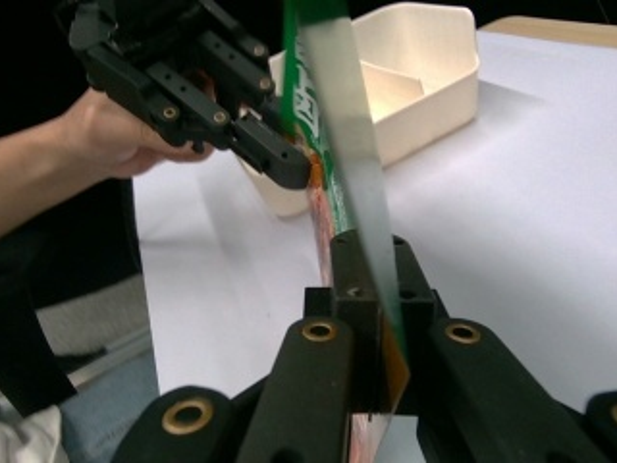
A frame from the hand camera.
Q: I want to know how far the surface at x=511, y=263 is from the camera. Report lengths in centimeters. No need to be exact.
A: 25 centimeters
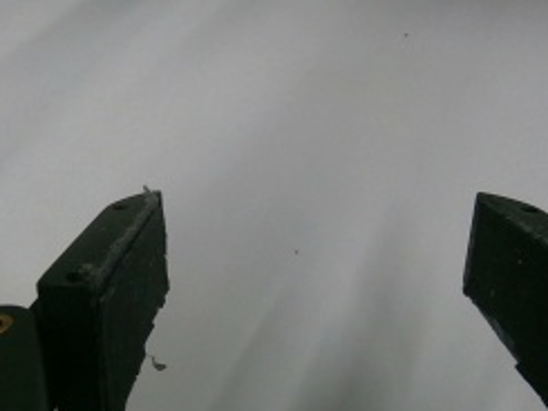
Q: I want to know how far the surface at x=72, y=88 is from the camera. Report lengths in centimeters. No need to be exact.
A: 20 centimeters
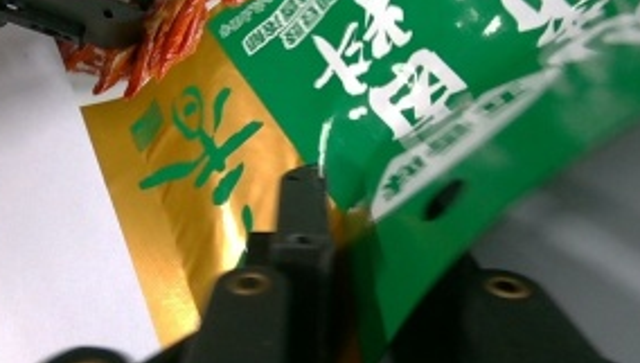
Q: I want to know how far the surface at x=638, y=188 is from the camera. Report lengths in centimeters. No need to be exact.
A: 9 centimeters
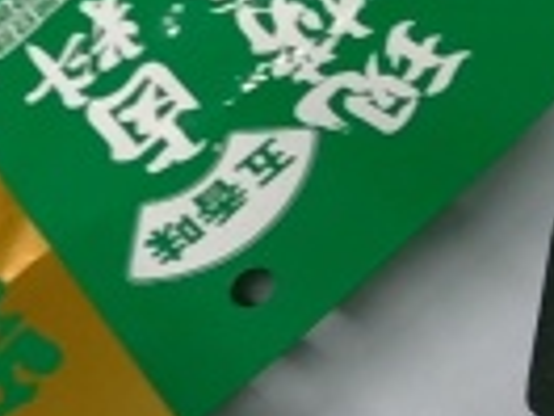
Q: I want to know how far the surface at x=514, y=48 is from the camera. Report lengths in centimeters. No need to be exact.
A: 16 centimeters
